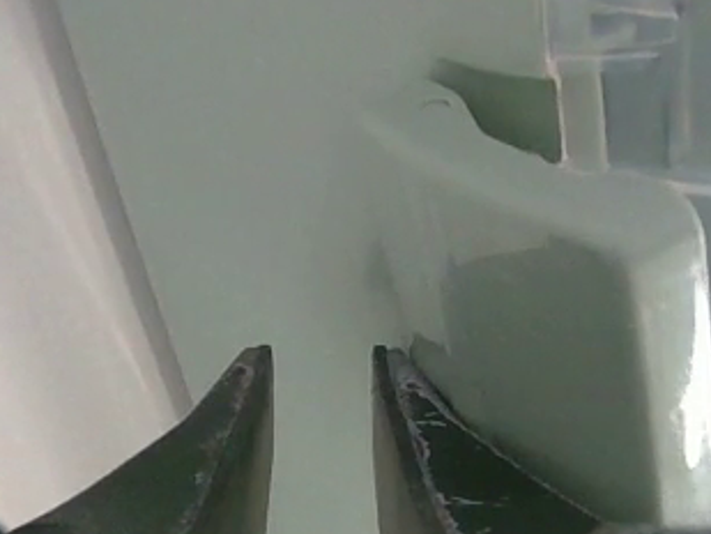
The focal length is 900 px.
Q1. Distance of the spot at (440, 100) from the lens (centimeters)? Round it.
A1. 11cm.

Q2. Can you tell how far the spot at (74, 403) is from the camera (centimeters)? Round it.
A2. 18cm.

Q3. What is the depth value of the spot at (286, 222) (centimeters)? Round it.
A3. 15cm.

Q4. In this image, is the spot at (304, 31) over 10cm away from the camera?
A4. Yes.

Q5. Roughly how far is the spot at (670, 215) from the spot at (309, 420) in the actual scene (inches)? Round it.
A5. 4in.

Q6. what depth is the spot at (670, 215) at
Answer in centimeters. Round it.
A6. 8cm.

